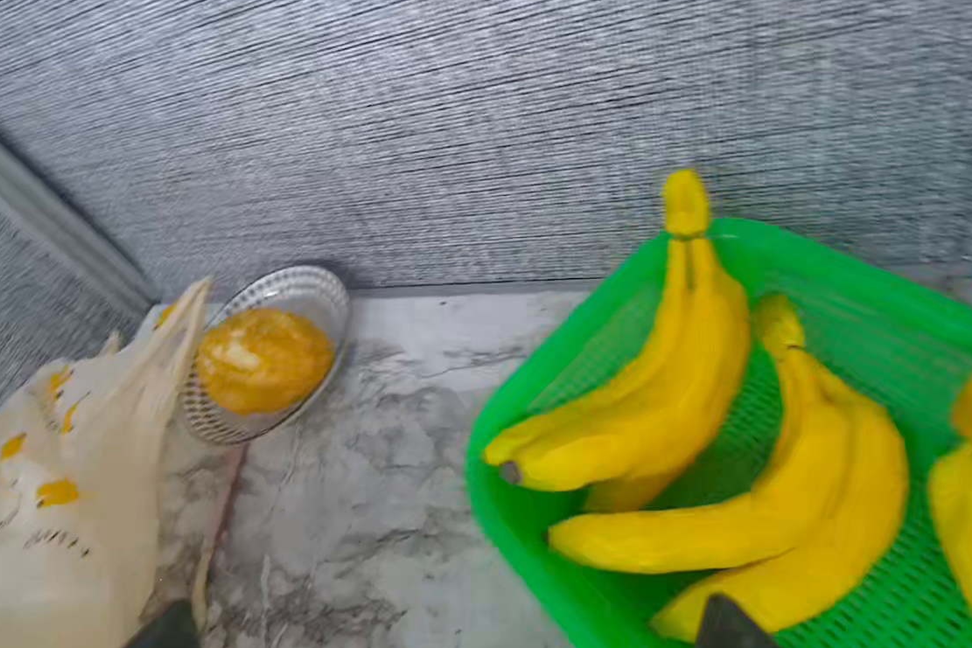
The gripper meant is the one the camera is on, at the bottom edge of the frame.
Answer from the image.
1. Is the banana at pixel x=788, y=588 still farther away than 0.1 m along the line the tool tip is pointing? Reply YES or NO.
YES.
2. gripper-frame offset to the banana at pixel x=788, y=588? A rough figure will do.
Right 0.18 m / down 0.18 m / forward 0.16 m.
